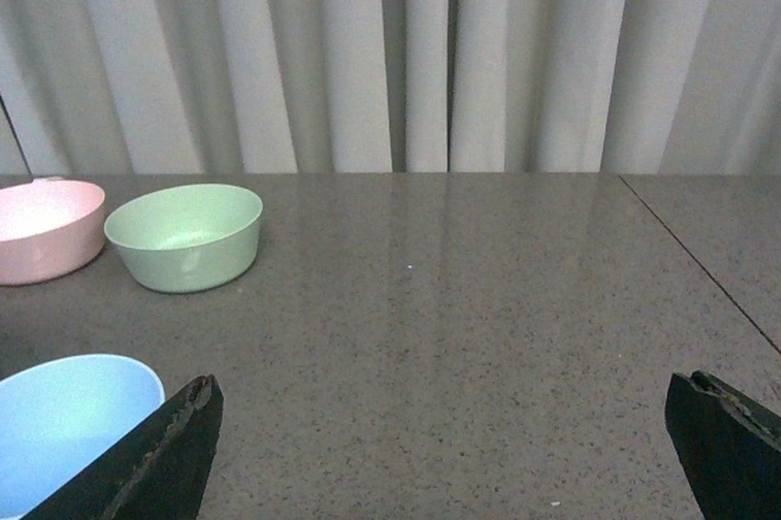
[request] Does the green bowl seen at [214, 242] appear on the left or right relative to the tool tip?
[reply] Left, that's it.
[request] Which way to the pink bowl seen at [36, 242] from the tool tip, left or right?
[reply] Hmm, left.
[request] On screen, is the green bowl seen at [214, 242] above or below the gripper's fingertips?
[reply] In the picture, the green bowl seen at [214, 242] is above the gripper's fingertips.
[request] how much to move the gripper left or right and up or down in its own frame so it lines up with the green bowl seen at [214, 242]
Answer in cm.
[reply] Shift 12.9 centimeters left and 11.4 centimeters down.
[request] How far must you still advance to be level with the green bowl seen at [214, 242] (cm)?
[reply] Around 26.9 centimeters forward.
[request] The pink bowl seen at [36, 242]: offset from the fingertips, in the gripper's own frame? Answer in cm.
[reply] You'd move 26.5 centimeters left, 12.1 centimeters down and 28.1 centimeters forward.
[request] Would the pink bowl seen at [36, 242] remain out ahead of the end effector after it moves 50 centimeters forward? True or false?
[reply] False.
